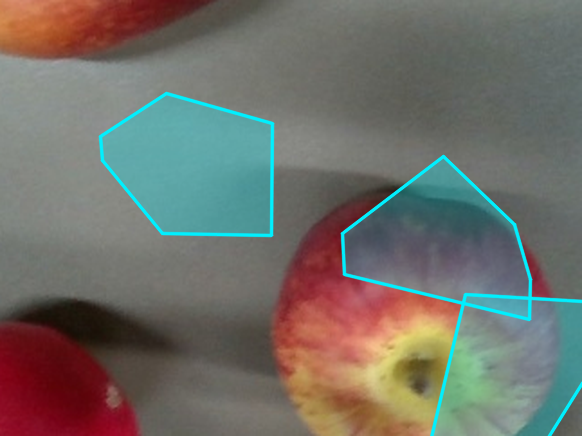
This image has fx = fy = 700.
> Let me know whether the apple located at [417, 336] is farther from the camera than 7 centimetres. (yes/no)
Yes.
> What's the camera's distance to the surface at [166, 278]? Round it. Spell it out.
Twenty-two centimetres.
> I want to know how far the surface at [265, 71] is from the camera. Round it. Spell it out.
Twenty-one centimetres.
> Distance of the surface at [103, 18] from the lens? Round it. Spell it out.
Sixteen centimetres.
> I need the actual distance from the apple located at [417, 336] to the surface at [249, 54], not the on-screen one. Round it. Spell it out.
Ten centimetres.
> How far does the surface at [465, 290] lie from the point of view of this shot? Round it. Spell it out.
Sixteen centimetres.
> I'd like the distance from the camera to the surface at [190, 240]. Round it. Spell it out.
Twenty-two centimetres.
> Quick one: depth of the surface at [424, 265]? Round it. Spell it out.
Sixteen centimetres.
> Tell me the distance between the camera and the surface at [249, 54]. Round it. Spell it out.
Twenty-one centimetres.
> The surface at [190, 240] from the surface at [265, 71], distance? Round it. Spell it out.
Six centimetres.
